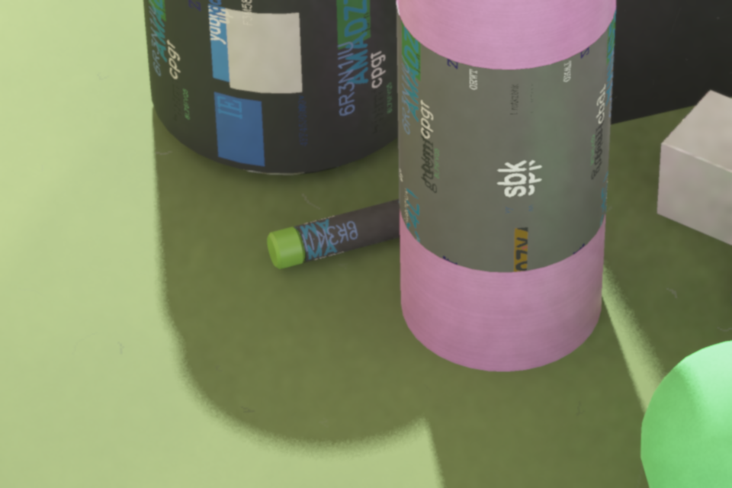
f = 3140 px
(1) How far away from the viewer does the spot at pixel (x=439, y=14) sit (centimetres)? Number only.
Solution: 83.4
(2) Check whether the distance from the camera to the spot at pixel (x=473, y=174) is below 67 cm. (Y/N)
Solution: N
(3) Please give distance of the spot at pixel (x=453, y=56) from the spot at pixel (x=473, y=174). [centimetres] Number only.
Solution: 4.1
